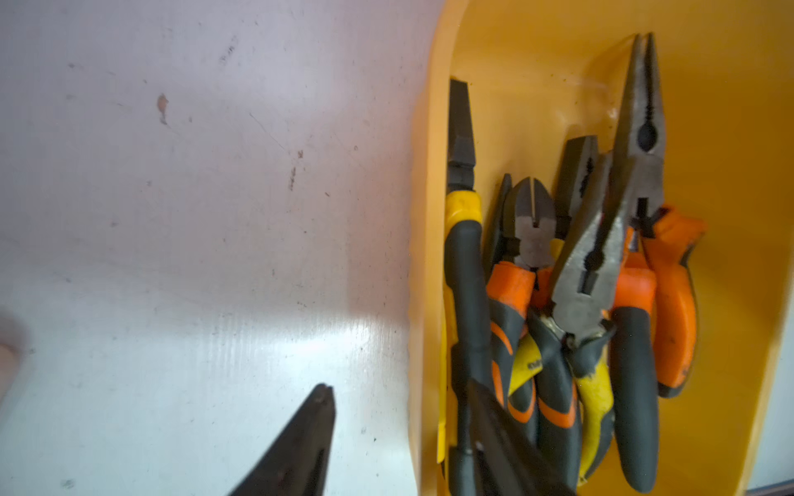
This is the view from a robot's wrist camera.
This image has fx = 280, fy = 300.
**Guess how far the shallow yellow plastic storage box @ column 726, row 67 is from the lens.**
12.1 cm.

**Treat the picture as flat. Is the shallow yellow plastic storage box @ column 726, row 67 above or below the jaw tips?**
Above.

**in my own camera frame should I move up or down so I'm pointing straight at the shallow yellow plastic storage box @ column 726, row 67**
Up.

